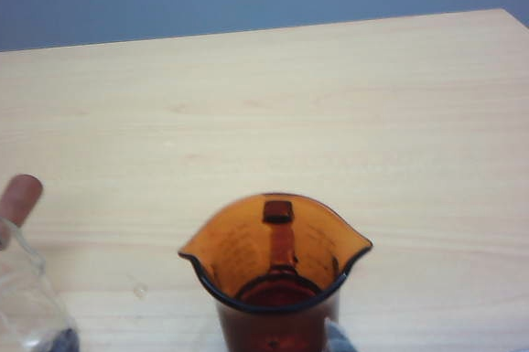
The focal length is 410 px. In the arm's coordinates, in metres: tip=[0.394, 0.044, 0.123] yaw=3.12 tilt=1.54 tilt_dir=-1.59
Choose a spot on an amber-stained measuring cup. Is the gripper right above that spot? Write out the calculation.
Amber-stained measuring cup: pixel (274, 257)
Where the gripper would land: below the picture
Gap right in the picture ~ 0.016 m
Gap up in the picture ~ 0.078 m
Picture right, in the arm's axes = (cos(yaw), sin(yaw)) = (cos(3.12), sin(3.12)) = (-1.000, 0.022)
Picture up, in the arm's axes = (-sin(yaw), cos(yaw)) = (-0.022, -1.000)
Move = gap right * picture right + gap up * picture up = 0.016 * (-1.000, 0.022) + 0.078 * (-0.022, -1.000) = (-0.018, -0.078) m
New position = tip + move = (0.394, 0.044) + (-0.018, -0.078) = (0.376, -0.034) m
Length of the move = sqrt((-0.018)**2 + (-0.078)**2) = 0.080 m
Lined up (within 0.02 m)? 0.080 >= 0.02, so no
